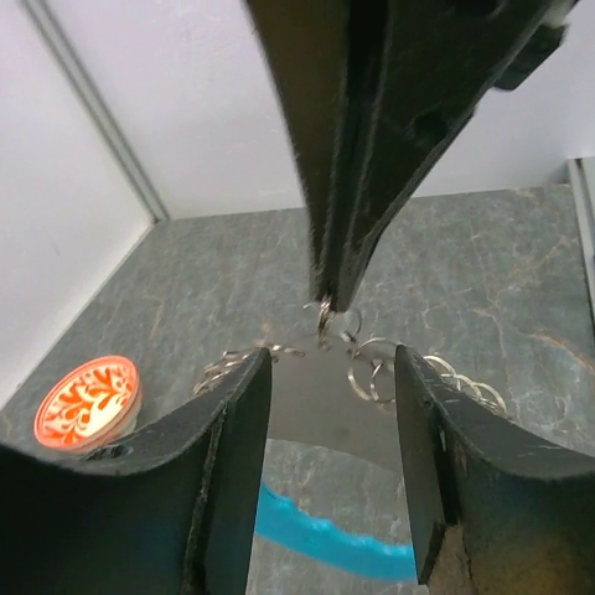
Prompt: How far laterally do the gripper fingers have to travel to be aligned with the bright blue curved plastic segment at (283,523)? Roughly is fine.
Response: The side-to-side move that centers the gripper on the bright blue curved plastic segment at (283,523) is 2 centimeters to the left.

